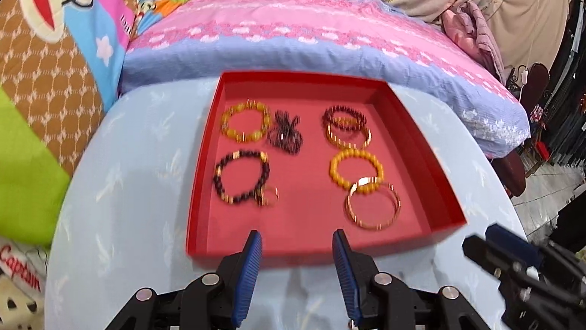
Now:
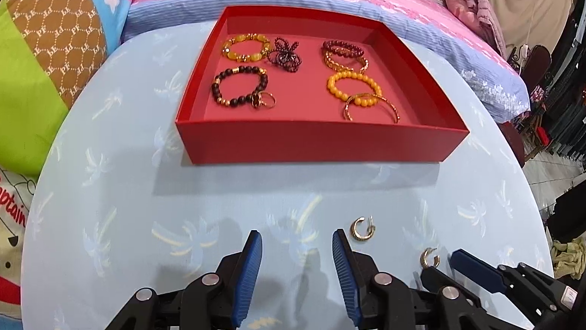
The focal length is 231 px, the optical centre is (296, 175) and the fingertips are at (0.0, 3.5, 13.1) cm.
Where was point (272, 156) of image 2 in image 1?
[277, 267]
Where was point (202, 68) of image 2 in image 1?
[204, 157]
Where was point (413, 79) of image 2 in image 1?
[414, 149]
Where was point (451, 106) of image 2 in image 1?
[449, 187]
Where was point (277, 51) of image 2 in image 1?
[278, 129]
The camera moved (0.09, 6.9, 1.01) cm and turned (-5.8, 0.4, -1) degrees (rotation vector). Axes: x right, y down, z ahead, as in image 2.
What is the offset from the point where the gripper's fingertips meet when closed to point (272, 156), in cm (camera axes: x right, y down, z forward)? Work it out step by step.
Match in image 1: (277, 267)
Lens distortion: small
Corrected for the turn = (277, 267) rotated by (5.8, -0.4, 1) degrees = (275, 241)
Shift in y = 241 - 156 = 85 px
Pixels from centre = 241 - 175 = 66 px
Depth = (focal length * move down - pixels from centre * move ahead) / shift = (231 * 6.9 - 66 * 1.01) / 85 = (1593.9 - 66.66) / 85 = 1527.24 / 85 = 18.0 cm
Right of the camera = (x - centre x) * depth / focal length = (272 - 296) * 18.0 / 231 = -1.9 cm
Down from the camera = (y - centre y) * depth / focal length = (156 - 175) * 18.0 / 231 = -1.5 cm
Offset = (right, down, depth) - fingertips = (-1.9, -1.5, 18.0) - (0.0, 3.5, 13.1) = (-1.9, -5.0, 4.9) cm
Between the fingers? no
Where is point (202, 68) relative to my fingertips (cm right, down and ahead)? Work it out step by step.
Match in image 1: (204, 157)
Lens distortion: too large to triangulate
Estimated depth: about 18.1 cm
Right of the camera: about -8.5 cm
Down from the camera: about -9.7 cm
Offset = (right, down, depth) - fingertips = (-8.5, -9.7, 18.1) - (0.0, 3.5, 13.1) = (-8.5, -13.2, 5.0) cm
Between the fingers? no
